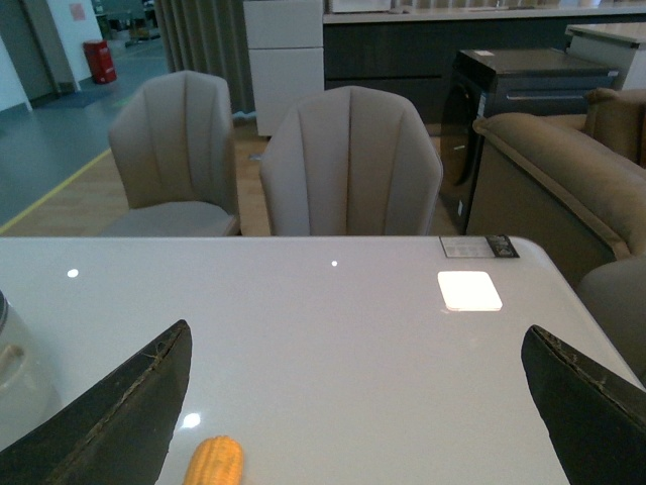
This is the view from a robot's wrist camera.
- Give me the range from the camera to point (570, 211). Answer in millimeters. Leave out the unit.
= 1132
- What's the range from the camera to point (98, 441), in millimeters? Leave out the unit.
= 65
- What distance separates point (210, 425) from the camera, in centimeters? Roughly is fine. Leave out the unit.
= 45
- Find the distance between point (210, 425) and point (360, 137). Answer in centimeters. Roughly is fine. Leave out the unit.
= 79
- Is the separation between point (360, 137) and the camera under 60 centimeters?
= no
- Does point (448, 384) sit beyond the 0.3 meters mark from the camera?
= yes
